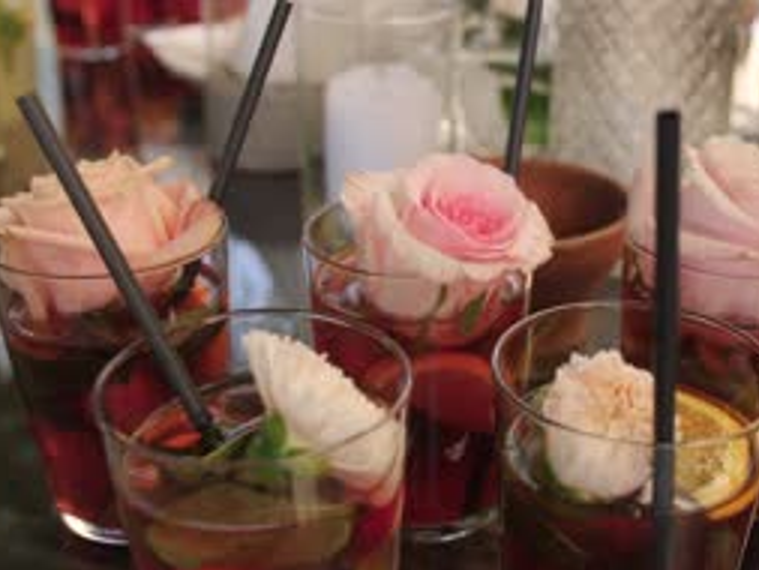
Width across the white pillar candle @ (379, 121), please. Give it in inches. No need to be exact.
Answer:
2
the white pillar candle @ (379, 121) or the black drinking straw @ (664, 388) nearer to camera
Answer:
black drinking straw
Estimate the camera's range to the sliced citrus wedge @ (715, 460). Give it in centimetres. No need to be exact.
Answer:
52
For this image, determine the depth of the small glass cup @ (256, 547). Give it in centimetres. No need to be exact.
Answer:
49
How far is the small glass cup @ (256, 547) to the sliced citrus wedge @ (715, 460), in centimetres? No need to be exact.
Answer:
13
